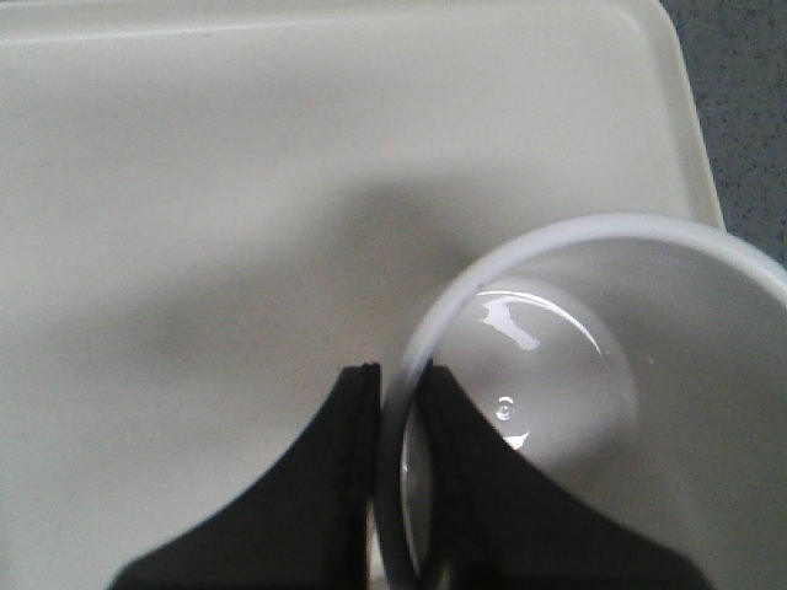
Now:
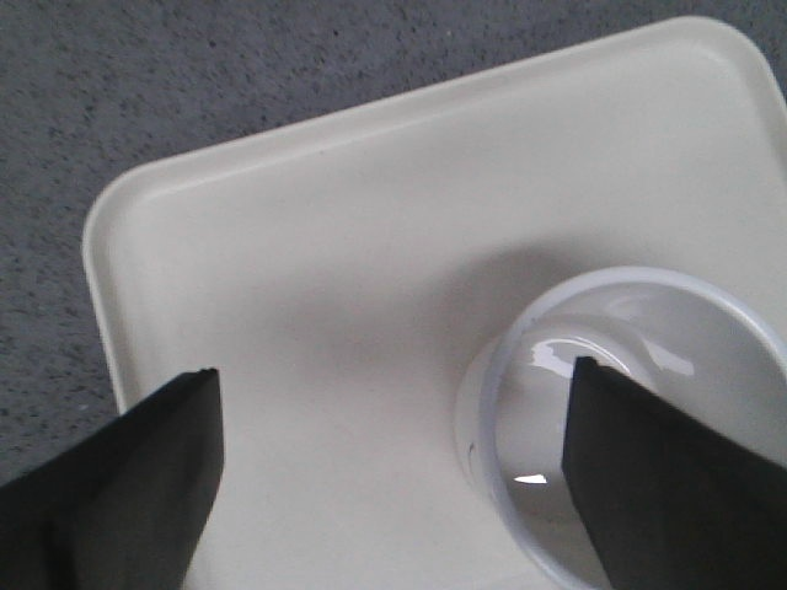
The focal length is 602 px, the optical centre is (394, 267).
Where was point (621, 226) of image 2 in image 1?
[523, 172]
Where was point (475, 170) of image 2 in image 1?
[383, 86]
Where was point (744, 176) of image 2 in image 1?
[638, 140]
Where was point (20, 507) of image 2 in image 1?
on the gripper
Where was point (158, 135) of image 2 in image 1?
out of view
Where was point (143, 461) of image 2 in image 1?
on the gripper
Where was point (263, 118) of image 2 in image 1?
out of view
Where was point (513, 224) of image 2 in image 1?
[417, 153]
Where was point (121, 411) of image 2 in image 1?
out of view
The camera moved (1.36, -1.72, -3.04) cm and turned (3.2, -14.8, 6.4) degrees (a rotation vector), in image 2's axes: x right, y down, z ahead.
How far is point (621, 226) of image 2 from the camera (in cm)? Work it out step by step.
Match in image 1: (523, 172)
Lens distortion: small
With the camera's turn undone = (523, 172) rotated by (-3.2, 14.8, -6.4) degrees = (686, 175)
Parallax in x = 686 - 621 = 65 px
Pixels from centre = 686 - 394 = 292 px
Depth = (focal length * move right - pixels from centre * move ahead) / parallax = (602 * 1.36 - 292 * (-3.04)) / 65 = (818.72 - (-887.68)) / 65 = 1706.4 / 65 = 26.3 cm
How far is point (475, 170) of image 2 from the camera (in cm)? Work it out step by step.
Match in image 1: (383, 86)
Lens distortion: small
With the camera's turn undone = (383, 86) rotated by (-3.2, 14.8, -6.4) degrees = (521, 112)
Parallax in y = 112 - 170 = -58 px
Pixels from centre = 112 - 267 = -155 px
Depth = (focal length * move down - pixels from centre * move ahead) / parallax = (602 * (-1.72) - (-155) * (-3.04)) / (-58) = (-1035.44 - 471.2) / (-58) = -1506.64 / (-58) = 26.0 cm
